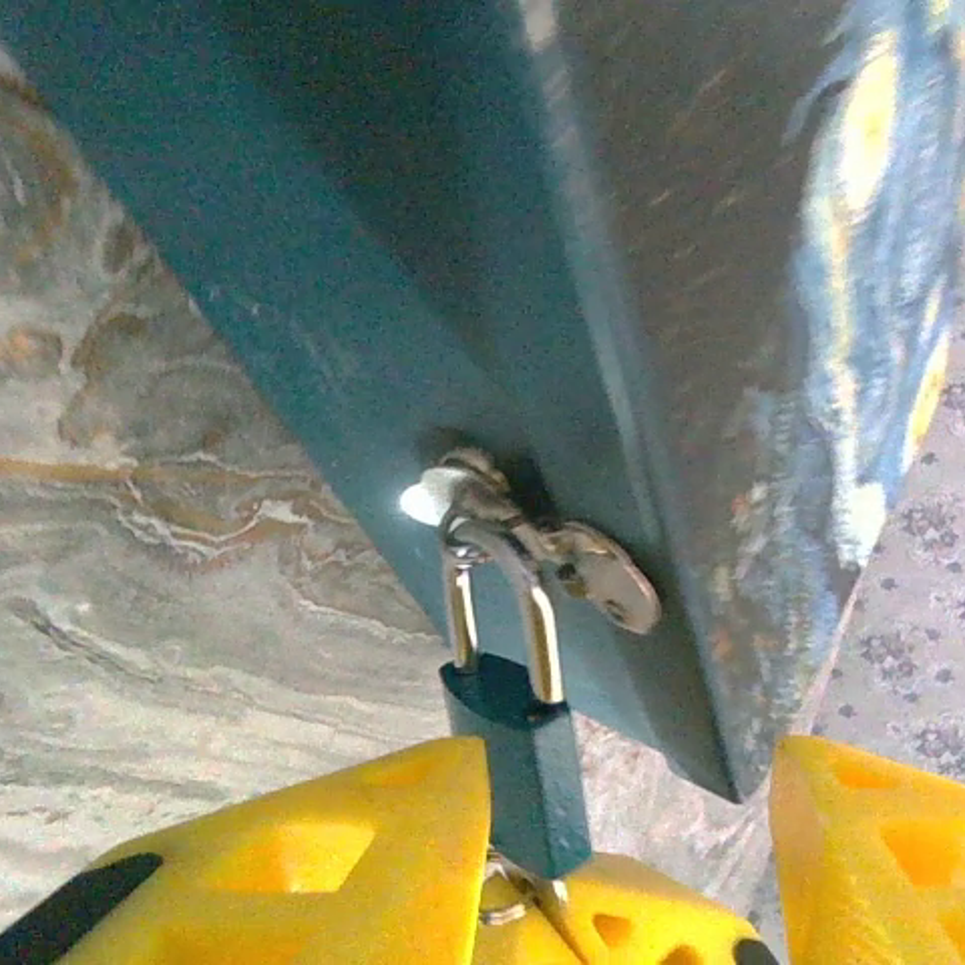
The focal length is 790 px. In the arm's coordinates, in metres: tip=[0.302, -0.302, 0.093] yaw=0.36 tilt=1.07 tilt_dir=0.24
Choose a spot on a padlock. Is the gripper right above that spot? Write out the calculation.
Padlock: at (517, 734)
Where the gripper would land: (538, 737)
Gap right in the picture ~ -0.001 m
Gap up in the picture ~ 0.000 m
Picture right, in the arm's axes = (cos(yaw), sin(yaw)) = (cos(0.36), sin(0.36)) = (0.936, 0.352)
Picture up, in the arm's axes = (-sin(yaw), cos(yaw)) = (-0.352, 0.936)
Move = gap right * picture right + gap up * picture up = -0.001 * (0.936, 0.352) + 0.000 * (-0.352, 0.936) = (-0.001, 0.000) m
Target = tip + move = (0.302, -0.302) + (-0.001, 0.000) = (0.301, -0.302) m
Length of the move = sqrt((-0.001)**2 + 0.000**2) = 0.001 m
Lined up (within 0.02 m)? 0.001 < 0.02, so yes
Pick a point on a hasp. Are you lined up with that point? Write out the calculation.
Hasp: at (577, 567)
Where the gripper would land: (538, 737)
Gap right in the picture ~ 0.013 m
Gap up in the picture ~ 0.018 m
Picture right, in the arm's axes = (cos(yaw), sin(yaw)) = (cos(0.36), sin(0.36)) = (0.936, 0.352)
Picture up, in the arm's axes = (-sin(yaw), cos(yaw)) = (-0.352, 0.936)
Move = gap right * picture right + gap up * picture up = 0.013 * (0.936, 0.352) + 0.018 * (-0.352, 0.936) = (0.006, 0.021) m
Target = tip + move = (0.302, -0.302) + (0.006, 0.021) = (0.308, -0.281) m
Length of the move = sqrt(0.006**2 + 0.021**2) = 0.022 m
Lined up (within 0.02 m)? 0.022 >= 0.02, so no
